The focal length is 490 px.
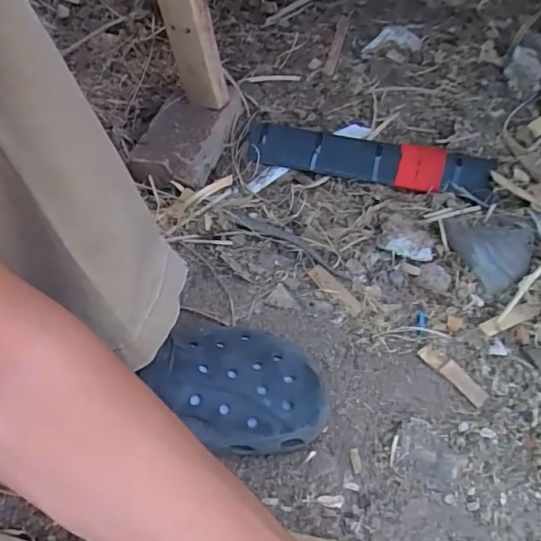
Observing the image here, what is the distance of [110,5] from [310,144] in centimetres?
46.9

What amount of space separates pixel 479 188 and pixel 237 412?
1.220 ft

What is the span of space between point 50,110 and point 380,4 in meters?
0.77

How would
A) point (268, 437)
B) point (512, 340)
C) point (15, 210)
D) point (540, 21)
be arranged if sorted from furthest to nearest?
point (540, 21)
point (512, 340)
point (268, 437)
point (15, 210)

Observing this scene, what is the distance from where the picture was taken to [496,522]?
1.270 feet

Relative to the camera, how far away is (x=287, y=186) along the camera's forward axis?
23.59 inches

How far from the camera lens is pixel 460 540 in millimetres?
379

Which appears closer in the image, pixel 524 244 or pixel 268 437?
pixel 268 437

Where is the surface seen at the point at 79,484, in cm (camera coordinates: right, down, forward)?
(-9.0, 10.1, 23.1)

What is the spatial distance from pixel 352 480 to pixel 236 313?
0.19 metres

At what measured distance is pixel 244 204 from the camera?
1.878 feet

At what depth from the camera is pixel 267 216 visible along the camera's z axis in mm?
561

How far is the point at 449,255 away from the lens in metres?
0.53

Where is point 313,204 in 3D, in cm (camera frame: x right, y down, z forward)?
(5.0, -7.6, 57.1)

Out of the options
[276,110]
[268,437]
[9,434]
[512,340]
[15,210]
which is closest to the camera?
[9,434]

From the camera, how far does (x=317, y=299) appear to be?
50.9cm

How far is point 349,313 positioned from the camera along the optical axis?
1.628 feet

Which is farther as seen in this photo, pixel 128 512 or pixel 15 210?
pixel 15 210

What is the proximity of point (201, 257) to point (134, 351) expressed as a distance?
23.6 centimetres

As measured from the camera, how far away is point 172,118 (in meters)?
0.62

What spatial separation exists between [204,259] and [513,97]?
1.653 ft

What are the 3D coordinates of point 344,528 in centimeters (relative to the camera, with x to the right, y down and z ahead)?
(5.8, 20.2, 38.6)

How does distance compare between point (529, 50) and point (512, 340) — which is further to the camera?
point (529, 50)
